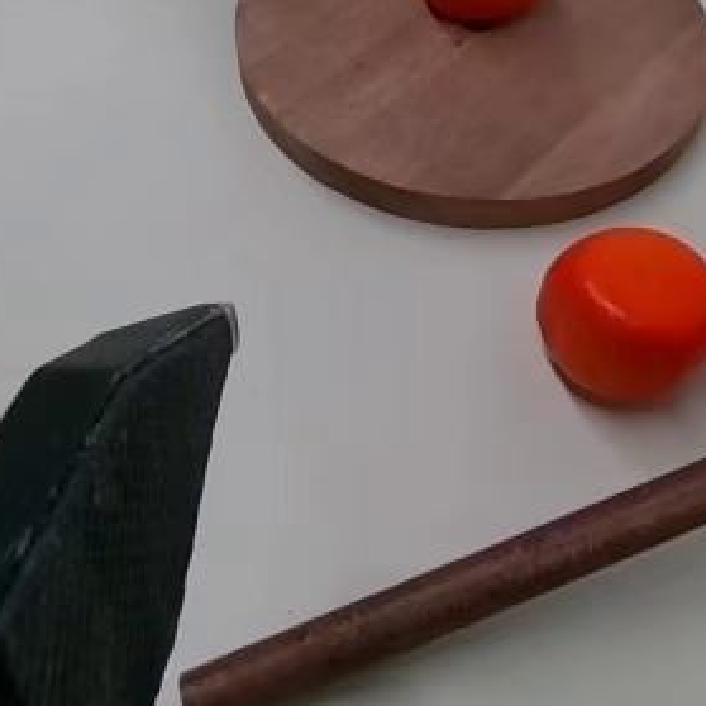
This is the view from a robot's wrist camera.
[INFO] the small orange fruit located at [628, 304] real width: 4cm
